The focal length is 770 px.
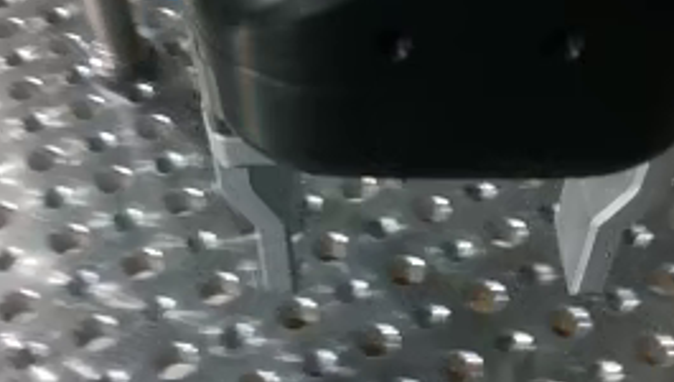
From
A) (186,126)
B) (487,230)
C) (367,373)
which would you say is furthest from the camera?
(186,126)

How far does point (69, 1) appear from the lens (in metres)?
0.249

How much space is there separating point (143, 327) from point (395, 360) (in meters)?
0.058

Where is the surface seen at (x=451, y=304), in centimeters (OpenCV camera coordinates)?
(2.7, 2.7, 18.0)

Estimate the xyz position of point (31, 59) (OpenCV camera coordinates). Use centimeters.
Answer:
(-8.9, -3.8, 23.4)

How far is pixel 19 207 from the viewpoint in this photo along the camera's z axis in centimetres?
20.0

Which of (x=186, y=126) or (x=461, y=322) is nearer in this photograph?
(x=461, y=322)

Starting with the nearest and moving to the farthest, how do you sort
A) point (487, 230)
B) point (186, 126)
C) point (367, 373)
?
point (367, 373), point (487, 230), point (186, 126)

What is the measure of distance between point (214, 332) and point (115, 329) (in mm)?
22

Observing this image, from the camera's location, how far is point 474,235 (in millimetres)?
192

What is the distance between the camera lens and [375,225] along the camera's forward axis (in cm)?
19.4

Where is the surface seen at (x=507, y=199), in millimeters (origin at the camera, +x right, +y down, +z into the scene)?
(44, 2, 198)

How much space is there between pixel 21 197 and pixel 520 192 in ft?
0.419

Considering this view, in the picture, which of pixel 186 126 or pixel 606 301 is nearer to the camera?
pixel 606 301

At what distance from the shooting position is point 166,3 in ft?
0.815

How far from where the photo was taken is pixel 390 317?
0.178m

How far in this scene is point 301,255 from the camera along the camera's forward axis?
18.9 cm

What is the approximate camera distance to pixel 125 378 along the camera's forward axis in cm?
17.0

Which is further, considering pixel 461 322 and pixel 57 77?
pixel 57 77

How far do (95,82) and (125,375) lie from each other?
0.093 metres

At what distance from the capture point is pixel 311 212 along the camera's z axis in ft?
0.646

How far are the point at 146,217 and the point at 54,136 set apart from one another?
0.040 meters

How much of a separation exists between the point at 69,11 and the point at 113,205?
0.080m
